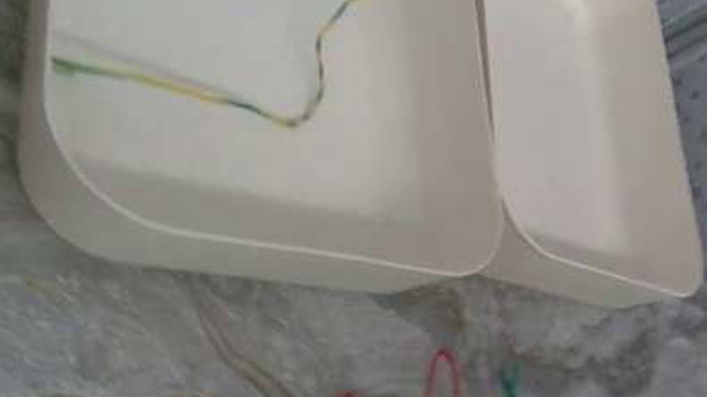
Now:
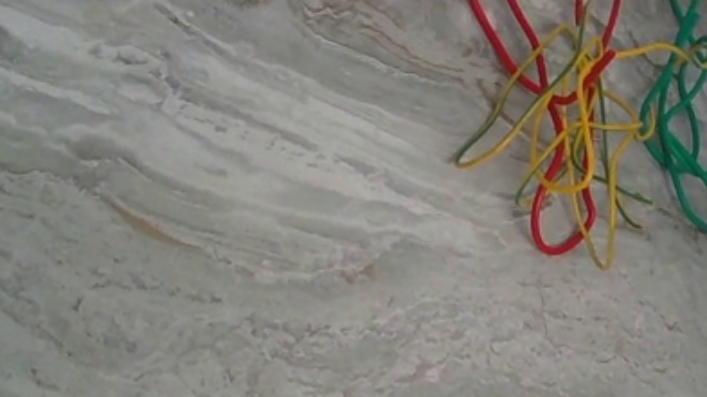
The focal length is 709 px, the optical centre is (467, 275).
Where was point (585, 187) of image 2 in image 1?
out of view
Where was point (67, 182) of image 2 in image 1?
out of view
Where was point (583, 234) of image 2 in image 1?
out of view
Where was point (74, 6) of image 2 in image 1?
out of view
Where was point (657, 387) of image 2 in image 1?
out of view
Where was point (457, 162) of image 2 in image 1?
out of view
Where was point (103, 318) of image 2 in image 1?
out of view
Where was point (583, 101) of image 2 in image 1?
out of view
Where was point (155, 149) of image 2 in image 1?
out of view
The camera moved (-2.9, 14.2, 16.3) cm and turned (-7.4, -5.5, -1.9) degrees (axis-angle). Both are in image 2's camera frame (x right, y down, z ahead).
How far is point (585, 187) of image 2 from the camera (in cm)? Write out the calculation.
In image 1: out of view, so can't triangulate
Estimated depth ≈ 27.5 cm
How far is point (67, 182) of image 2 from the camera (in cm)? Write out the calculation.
In image 1: out of view, so can't triangulate
Estimated depth ≈ 16.4 cm
